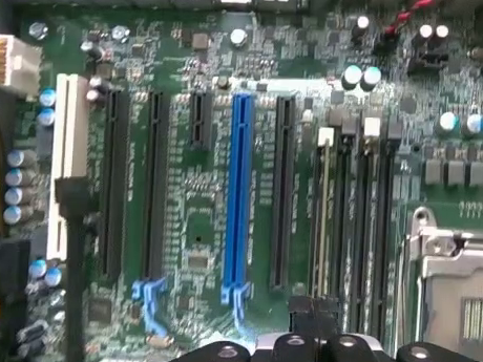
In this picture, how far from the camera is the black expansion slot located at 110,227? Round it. Roughly 19 cm.
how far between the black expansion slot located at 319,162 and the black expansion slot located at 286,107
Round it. Roughly 3 cm.
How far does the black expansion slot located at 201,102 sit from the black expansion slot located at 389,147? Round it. Roughly 9 cm.
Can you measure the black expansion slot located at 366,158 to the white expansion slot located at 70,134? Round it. Roughly 14 cm.
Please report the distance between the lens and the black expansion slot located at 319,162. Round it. Roughly 20 cm.
